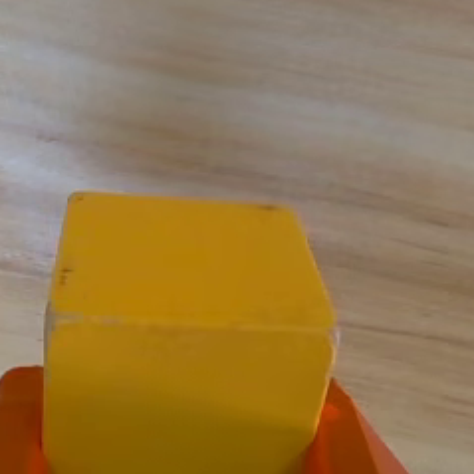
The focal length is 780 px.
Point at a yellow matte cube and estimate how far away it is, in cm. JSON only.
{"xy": [191, 316], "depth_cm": 11.0}
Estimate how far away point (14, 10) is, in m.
0.204
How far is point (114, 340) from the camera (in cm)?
11.0
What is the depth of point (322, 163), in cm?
22.2
